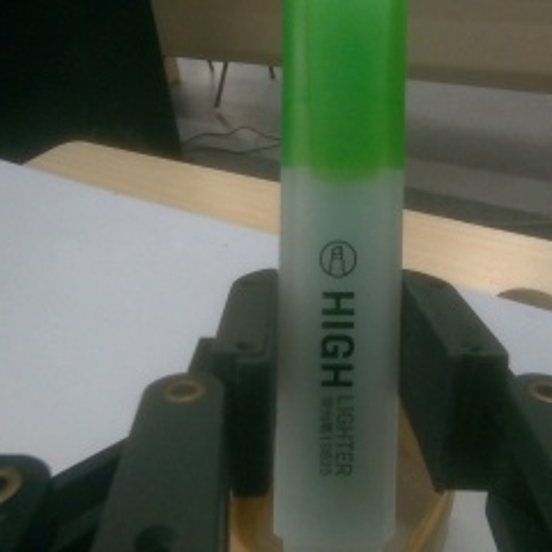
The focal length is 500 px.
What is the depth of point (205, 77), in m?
2.571
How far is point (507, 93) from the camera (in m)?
2.117
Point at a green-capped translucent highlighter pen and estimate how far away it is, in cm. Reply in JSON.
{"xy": [343, 65], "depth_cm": 8.6}
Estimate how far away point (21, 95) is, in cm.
98.8
